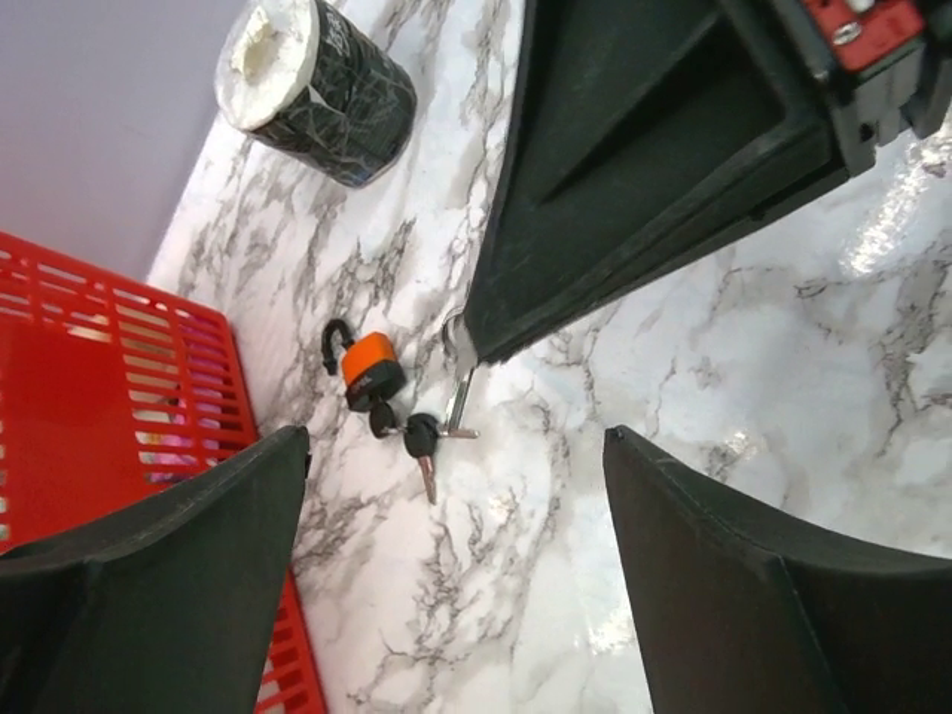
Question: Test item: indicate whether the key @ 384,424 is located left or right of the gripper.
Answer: Left.

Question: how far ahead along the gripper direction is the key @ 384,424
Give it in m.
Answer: About 0.14 m along the axis.

